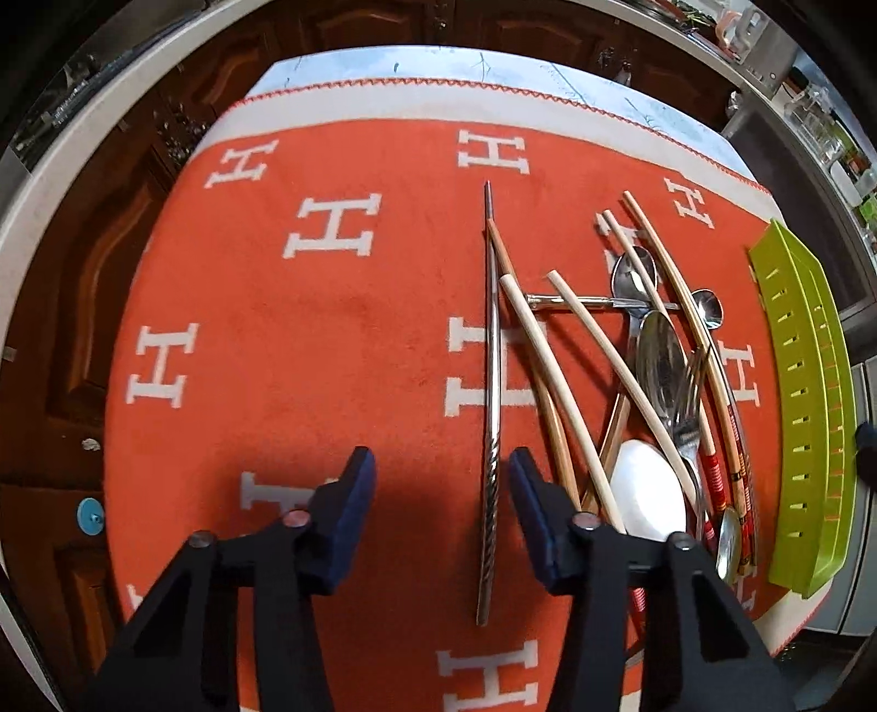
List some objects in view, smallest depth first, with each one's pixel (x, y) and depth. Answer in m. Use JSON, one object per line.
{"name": "white spoon", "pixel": [647, 492], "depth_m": 0.121}
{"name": "metal chopstick", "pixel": [490, 493], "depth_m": 0.130}
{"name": "metal fork", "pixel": [684, 431], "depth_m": 0.130}
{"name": "wooden chopstick", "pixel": [618, 363], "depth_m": 0.133}
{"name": "metal spoon", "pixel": [660, 362], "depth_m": 0.133}
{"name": "wooden chopstick", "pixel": [558, 445], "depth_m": 0.133}
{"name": "wooden chopstick", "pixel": [707, 445], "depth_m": 0.135}
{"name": "orange tablecloth", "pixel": [308, 290], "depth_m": 0.151}
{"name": "metal spoon", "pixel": [626, 283], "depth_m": 0.160}

